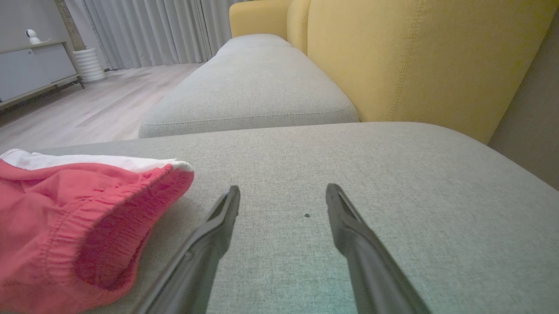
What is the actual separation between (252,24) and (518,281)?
9.238 ft

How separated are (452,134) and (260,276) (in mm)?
361

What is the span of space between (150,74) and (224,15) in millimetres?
1285

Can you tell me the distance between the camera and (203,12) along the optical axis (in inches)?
112.89

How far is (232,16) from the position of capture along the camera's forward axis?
231.6 centimetres

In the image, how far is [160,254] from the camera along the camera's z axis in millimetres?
154

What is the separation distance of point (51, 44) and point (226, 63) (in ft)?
7.931

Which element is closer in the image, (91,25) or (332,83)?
(332,83)

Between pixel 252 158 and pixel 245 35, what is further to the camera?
pixel 245 35

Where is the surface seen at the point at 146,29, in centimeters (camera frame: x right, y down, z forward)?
(-187.2, -204.9, 293.7)

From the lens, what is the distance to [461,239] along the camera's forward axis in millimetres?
160

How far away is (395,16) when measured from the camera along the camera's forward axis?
0.407 m

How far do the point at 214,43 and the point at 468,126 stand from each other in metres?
3.459

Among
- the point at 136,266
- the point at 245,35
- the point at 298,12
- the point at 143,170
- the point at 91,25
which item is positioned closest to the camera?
the point at 136,266

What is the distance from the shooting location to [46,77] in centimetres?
189.2

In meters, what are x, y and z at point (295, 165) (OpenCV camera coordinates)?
(0.017, -0.011, 0.242)

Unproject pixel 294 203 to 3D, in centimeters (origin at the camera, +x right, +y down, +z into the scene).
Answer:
(1.3, 2.6, 19.1)

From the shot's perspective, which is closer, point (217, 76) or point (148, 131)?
point (148, 131)

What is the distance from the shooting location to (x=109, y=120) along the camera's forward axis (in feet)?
4.816

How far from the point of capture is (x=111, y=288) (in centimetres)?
12.1

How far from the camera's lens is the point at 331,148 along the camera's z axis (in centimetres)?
27.3

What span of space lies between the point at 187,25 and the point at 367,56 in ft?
11.009

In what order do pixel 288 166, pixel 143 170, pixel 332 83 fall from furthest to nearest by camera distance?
1. pixel 332 83
2. pixel 288 166
3. pixel 143 170
